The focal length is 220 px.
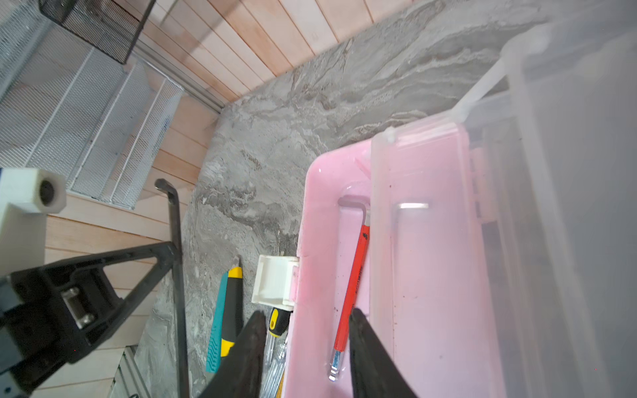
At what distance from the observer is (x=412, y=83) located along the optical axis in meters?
0.29

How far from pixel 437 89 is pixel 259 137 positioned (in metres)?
0.36

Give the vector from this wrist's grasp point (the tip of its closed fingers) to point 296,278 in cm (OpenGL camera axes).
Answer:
(-0.6, -2.9, -13.2)

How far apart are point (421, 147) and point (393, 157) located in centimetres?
2.2

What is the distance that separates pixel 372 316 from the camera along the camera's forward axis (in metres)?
0.15

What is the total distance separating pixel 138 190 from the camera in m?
0.54

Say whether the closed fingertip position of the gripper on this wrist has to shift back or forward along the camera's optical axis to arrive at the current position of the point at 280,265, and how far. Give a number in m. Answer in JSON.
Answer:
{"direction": "forward", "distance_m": 0.152}

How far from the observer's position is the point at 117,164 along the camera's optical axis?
572mm

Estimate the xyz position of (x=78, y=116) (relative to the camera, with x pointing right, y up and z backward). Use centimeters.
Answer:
(-52.3, 17.3, -51.8)

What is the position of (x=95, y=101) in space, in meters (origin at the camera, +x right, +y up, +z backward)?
(-0.501, 0.212, -0.536)

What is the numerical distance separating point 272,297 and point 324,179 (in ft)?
0.46

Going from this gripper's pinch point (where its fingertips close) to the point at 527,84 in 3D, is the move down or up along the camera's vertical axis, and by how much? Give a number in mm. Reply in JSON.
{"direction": "up", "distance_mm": 97}

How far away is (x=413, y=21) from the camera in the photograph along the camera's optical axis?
328 millimetres

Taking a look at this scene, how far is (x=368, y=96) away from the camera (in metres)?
0.34

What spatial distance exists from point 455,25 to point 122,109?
2.359ft

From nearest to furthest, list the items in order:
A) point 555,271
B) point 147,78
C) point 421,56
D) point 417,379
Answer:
point 555,271, point 417,379, point 421,56, point 147,78

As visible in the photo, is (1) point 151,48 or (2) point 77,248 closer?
(2) point 77,248

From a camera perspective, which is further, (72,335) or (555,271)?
(72,335)

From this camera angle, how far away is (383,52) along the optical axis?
1.142 feet

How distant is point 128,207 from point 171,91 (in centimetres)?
30.1

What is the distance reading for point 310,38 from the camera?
1.584 ft

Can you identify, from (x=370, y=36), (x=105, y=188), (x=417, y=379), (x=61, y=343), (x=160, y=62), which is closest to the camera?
(x=61, y=343)

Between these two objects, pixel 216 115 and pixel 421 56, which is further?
pixel 216 115

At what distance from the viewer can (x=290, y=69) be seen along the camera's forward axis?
0.57 meters

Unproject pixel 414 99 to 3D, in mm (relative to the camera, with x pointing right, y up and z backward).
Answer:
(143, 116, -285)

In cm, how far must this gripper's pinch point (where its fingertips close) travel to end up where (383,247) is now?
9.0

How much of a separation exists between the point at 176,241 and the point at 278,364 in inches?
7.78
